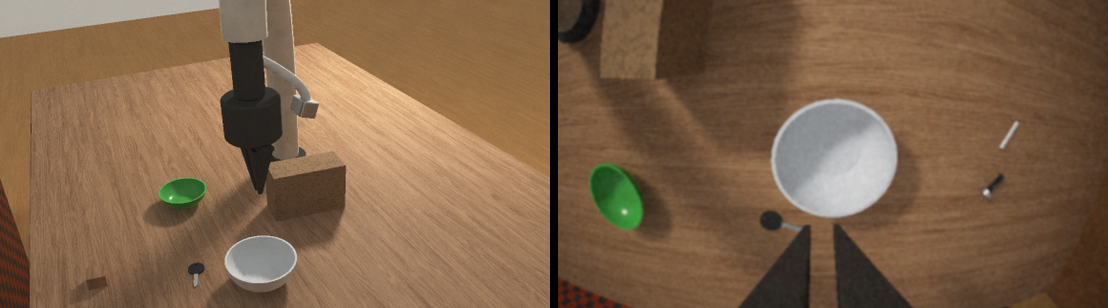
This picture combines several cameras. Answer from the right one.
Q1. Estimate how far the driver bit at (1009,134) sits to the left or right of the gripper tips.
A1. 23.2 centimeters to the right.

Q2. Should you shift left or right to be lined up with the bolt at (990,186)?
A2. Right.

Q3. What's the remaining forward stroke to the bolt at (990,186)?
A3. Roughly 14.4 centimeters.

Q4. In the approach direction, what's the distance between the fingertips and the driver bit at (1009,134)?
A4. Roughly 15.1 centimeters.

